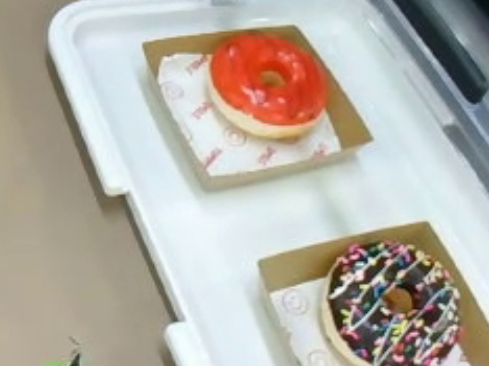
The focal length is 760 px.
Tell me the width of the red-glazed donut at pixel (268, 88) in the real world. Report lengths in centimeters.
Around 8.9 cm.
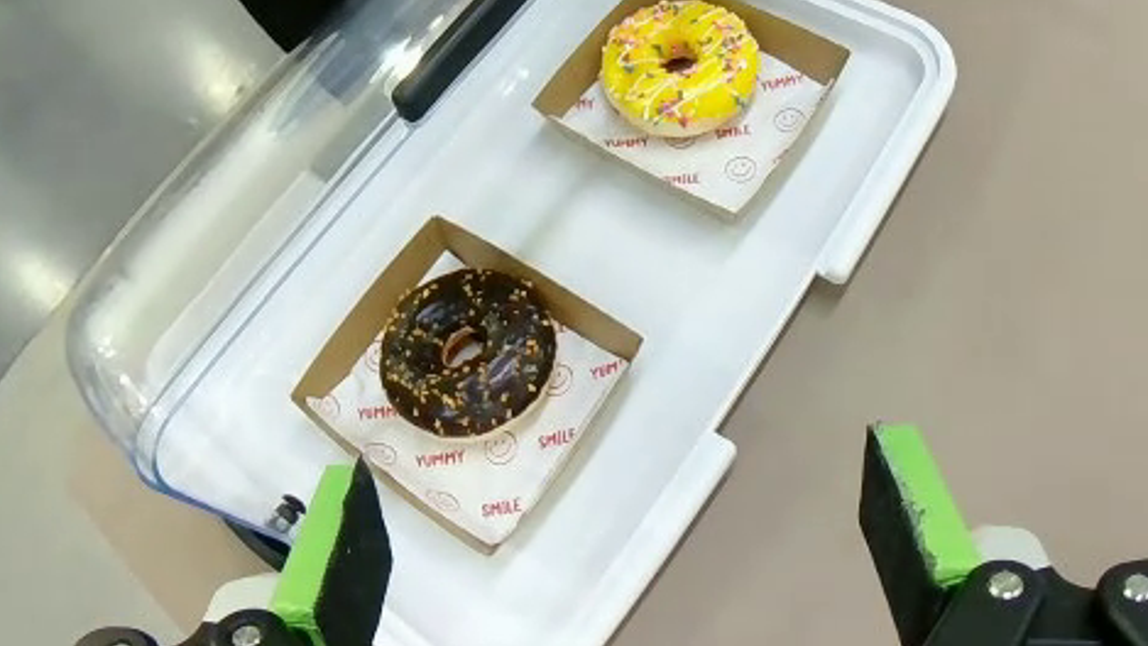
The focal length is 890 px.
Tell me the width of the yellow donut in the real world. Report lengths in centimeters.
Around 9.0 cm.
